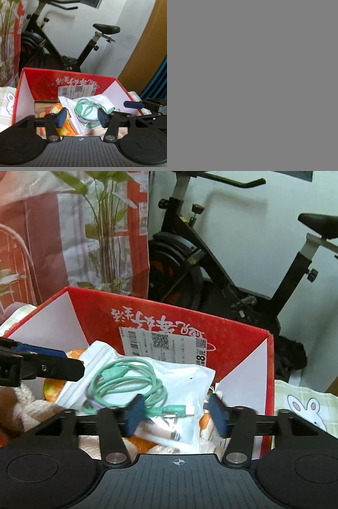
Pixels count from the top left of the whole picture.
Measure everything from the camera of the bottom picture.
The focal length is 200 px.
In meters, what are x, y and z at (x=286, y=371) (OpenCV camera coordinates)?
(0.614, 0.163, 0.935)

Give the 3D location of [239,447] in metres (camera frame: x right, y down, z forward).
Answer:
(0.023, 0.035, 0.058)

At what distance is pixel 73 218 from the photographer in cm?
50.7

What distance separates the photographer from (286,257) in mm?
840

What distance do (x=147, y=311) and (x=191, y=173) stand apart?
769 mm

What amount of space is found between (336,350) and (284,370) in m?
0.377

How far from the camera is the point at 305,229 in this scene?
27.61 inches

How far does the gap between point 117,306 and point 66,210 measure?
18.47 inches

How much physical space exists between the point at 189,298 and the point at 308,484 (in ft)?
3.220

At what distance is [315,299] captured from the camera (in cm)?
84.6

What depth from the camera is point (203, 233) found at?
1024 mm

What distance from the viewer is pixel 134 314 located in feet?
0.887

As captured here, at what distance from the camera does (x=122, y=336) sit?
0.990ft

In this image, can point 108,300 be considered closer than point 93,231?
Yes

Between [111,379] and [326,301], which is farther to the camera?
[326,301]

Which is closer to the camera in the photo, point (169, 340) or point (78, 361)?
point (78, 361)

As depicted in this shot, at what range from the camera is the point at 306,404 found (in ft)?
0.920

